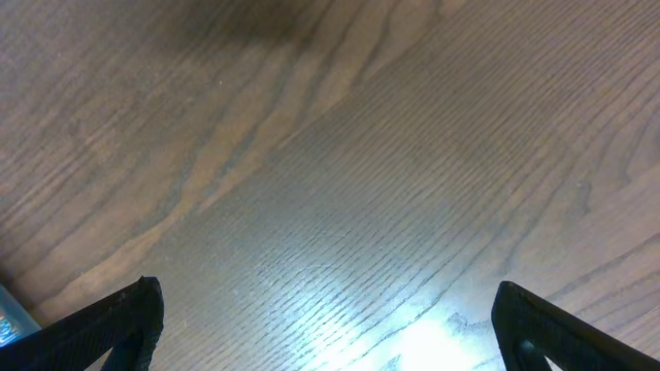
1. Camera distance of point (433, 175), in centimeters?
24.3 centimeters
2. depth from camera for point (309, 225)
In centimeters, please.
24.6 centimeters
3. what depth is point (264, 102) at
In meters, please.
0.233 meters
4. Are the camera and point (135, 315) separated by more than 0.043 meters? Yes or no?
yes
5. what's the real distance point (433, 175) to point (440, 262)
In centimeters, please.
6.6 centimeters
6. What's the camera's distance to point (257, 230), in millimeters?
245 millimeters
